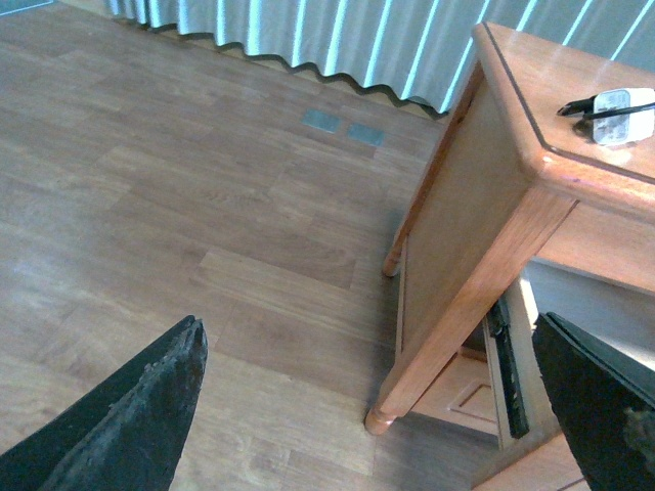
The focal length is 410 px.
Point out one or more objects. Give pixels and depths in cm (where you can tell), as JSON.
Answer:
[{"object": "cabinet", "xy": [466, 215]}, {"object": "wood floor", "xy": [206, 215], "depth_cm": 94.7}]

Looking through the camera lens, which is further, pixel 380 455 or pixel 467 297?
pixel 380 455

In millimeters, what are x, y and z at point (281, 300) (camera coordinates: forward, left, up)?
(807, 89, -95)

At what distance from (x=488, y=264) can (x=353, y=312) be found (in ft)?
1.584

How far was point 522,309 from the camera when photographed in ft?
1.174

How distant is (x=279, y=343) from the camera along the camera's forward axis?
0.731 meters

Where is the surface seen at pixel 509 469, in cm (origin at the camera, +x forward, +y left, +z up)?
(30.1, -13.6, -16.2)

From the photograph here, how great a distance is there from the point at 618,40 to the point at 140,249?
155.4 cm

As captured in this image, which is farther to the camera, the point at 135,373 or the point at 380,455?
the point at 380,455

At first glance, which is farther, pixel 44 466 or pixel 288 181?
pixel 288 181

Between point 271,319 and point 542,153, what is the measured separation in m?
0.581

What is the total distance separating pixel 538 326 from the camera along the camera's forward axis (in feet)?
0.328

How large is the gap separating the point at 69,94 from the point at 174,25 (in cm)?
74.1

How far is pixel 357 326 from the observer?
31.33 inches

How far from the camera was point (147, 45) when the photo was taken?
1643 millimetres

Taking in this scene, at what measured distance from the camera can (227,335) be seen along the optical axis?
72.1 centimetres

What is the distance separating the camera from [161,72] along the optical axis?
4.856 ft

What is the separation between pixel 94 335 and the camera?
66.8 cm
